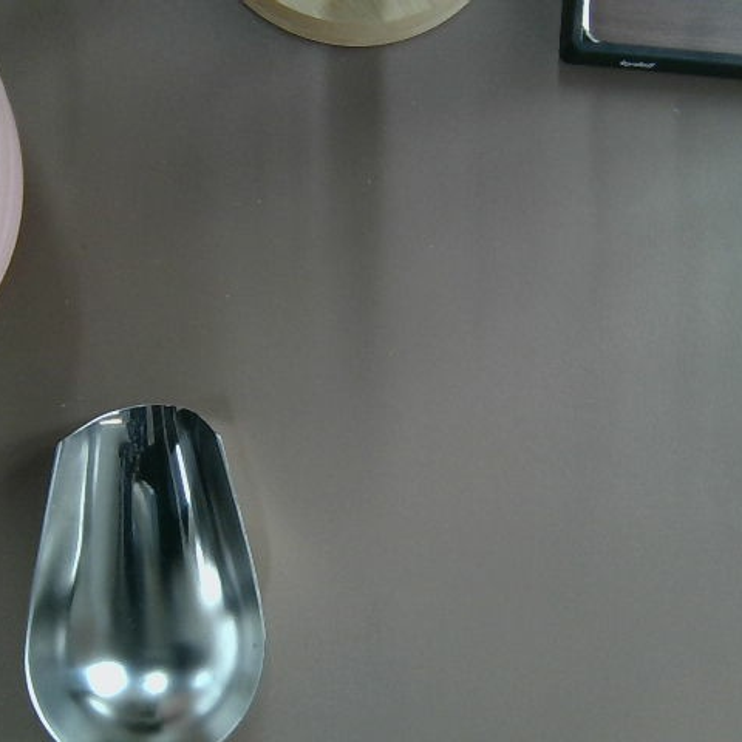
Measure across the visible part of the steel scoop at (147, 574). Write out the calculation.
Physical size ~ 8.9 cm
Opposite edges: (34, 574), (254, 574)
Apparent size = 254 - 34 = 220 px
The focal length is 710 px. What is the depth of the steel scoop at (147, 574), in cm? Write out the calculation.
Distance = focal length * physical size / apparent size = 710 * 8.9 / 220 = 28.7 cm
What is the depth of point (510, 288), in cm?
32.8
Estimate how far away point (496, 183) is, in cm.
32.6
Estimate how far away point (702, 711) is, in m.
0.341
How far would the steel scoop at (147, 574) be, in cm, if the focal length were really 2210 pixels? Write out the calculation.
Distance = focal length * physical size / apparent size = 2210 * 8.9 / 220 = 89.4 cm
